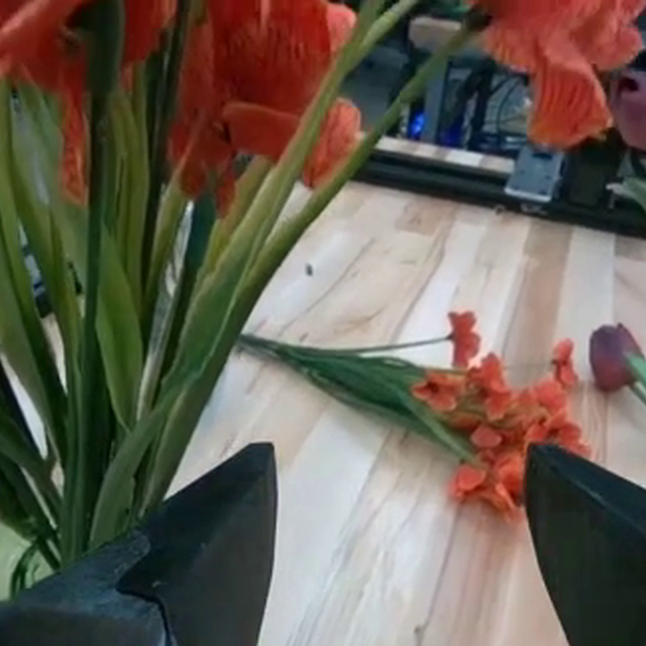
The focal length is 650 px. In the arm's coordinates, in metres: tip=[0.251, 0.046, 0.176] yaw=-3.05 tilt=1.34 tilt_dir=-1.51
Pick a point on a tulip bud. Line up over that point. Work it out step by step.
Tulip bud: at (611, 344)
Spot straight below the gripper: below the picture
Gap right in the picture ≈ 0.190 m
Gap up in the picture ≈ 0.296 m
Picture right, in the arm's axes = (cos(yaw), sin(yaw)) = (cos(-3.05), sin(-3.05)) = (-0.996, -0.091)
Picture up, in the arm's axes = (-sin(yaw), cos(yaw)) = (0.091, -0.996)
Move = gap right · picture right + gap up · picture up = 0.190 · (-0.996, -0.091) + 0.296 · (0.091, -0.996) = (-0.162, -0.312) m
New position = tip + move = (0.251, 0.046) + (-0.162, -0.312) = (0.089, -0.266) m
Distance to move = √((-0.162)² + (-0.312)²) = 0.352 m
Lined up before moving (within 0.02 m)? 0.352 ≥ 0.02, so no
